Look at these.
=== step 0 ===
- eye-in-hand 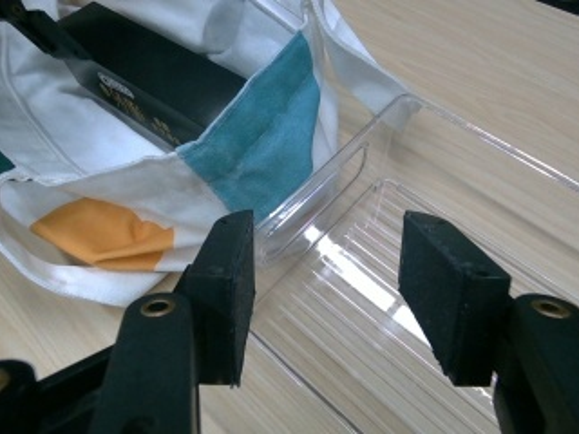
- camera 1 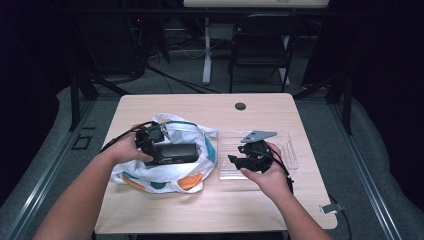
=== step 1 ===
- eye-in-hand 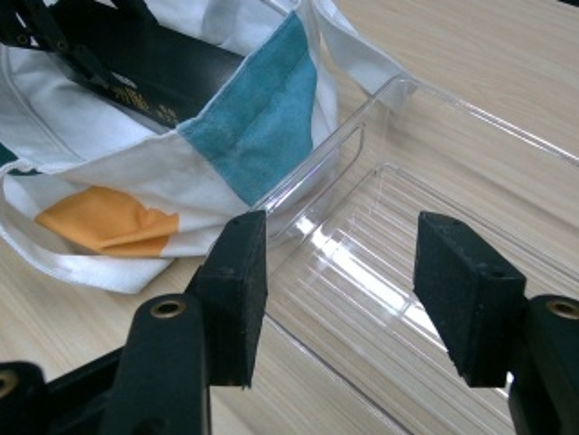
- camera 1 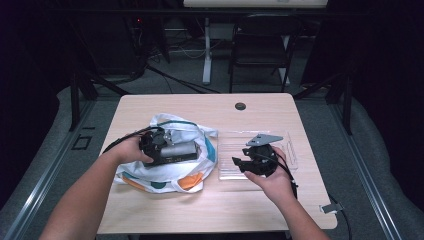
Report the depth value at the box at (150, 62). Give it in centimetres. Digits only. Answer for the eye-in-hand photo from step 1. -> 27.3
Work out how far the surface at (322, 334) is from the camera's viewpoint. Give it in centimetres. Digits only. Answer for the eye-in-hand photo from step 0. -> 22.9
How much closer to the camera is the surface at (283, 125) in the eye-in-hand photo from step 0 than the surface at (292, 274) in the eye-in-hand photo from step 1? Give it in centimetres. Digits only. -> 5.0
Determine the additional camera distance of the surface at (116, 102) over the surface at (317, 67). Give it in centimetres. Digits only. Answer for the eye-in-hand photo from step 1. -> 8.9
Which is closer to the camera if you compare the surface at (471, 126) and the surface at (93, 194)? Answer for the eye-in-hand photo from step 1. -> surface at (93, 194)
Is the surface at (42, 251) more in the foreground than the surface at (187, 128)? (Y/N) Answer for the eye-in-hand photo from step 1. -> N
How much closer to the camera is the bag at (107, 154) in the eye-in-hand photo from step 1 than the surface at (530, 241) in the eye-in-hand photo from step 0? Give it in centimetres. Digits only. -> 5.8
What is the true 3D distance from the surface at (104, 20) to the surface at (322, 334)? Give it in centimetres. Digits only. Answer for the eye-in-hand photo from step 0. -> 28.0
